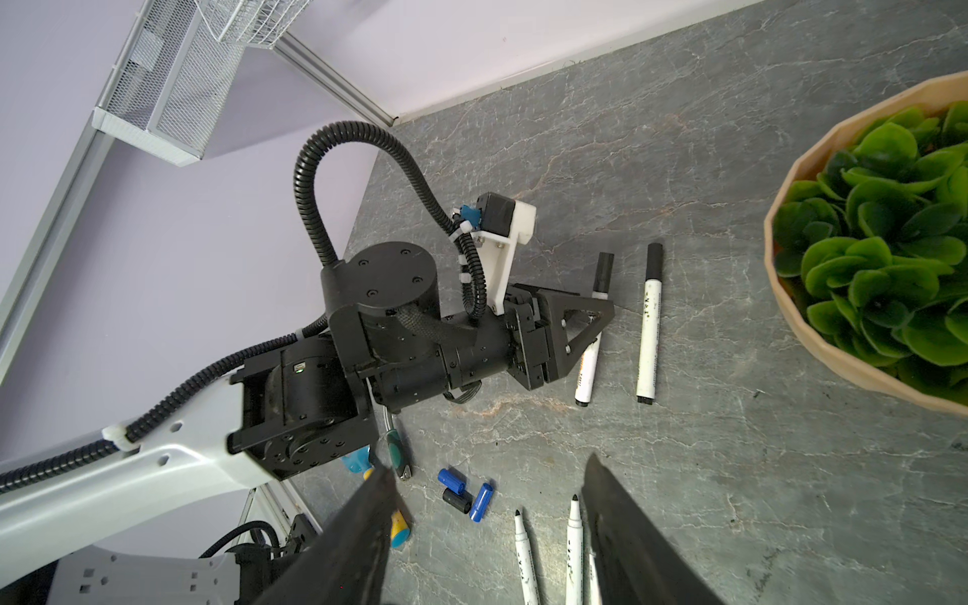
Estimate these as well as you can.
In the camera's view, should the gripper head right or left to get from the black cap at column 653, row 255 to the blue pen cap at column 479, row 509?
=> left
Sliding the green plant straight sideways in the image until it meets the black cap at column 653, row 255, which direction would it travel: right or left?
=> left
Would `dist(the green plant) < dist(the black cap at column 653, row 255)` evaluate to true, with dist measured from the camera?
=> yes
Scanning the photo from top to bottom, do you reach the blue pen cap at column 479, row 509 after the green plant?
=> yes
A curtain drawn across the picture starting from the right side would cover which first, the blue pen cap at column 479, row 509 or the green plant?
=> the green plant
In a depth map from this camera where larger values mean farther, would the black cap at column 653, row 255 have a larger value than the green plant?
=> yes
